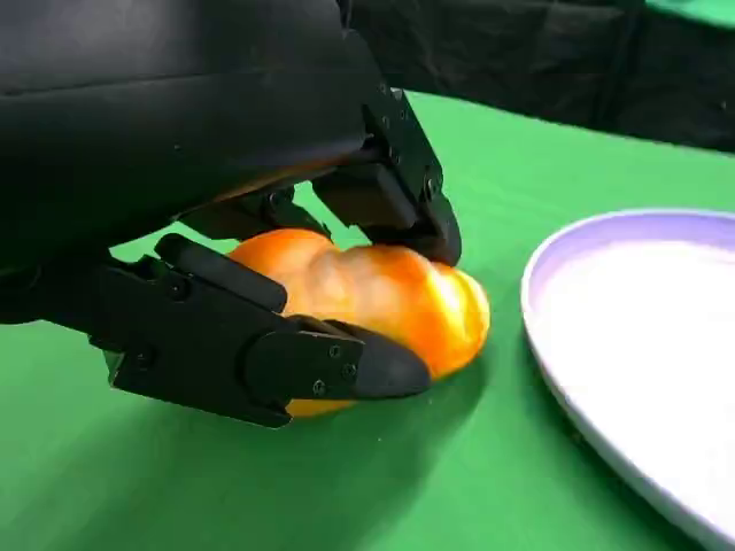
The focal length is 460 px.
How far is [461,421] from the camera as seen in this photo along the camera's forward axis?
14.9 centimetres

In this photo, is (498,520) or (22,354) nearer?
(498,520)

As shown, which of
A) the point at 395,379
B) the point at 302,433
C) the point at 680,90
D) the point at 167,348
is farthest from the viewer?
the point at 680,90

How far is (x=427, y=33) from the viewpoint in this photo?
2.646 feet

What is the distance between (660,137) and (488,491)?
2.510ft

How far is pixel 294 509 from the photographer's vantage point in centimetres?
12.3

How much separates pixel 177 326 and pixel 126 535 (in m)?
0.07

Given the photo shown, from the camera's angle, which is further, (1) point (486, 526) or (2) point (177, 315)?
(1) point (486, 526)

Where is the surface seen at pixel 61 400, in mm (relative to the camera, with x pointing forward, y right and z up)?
(152, -106, -42)

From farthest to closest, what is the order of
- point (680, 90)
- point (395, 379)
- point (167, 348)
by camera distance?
point (680, 90)
point (395, 379)
point (167, 348)

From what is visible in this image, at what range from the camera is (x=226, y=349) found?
0.09 meters

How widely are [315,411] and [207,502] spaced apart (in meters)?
0.04

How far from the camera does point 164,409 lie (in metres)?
0.15

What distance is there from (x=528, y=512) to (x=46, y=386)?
163 mm

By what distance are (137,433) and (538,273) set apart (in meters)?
0.16

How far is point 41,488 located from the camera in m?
0.13

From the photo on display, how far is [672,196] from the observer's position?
0.32 m

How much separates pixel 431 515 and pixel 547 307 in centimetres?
10.1

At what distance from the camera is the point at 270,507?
0.403 feet

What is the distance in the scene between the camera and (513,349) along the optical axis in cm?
18.0

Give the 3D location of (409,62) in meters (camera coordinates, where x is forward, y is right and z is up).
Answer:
(0.849, 0.067, 0.407)

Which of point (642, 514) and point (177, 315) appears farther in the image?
point (642, 514)

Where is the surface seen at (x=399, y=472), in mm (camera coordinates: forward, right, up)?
(133, 7, -58)
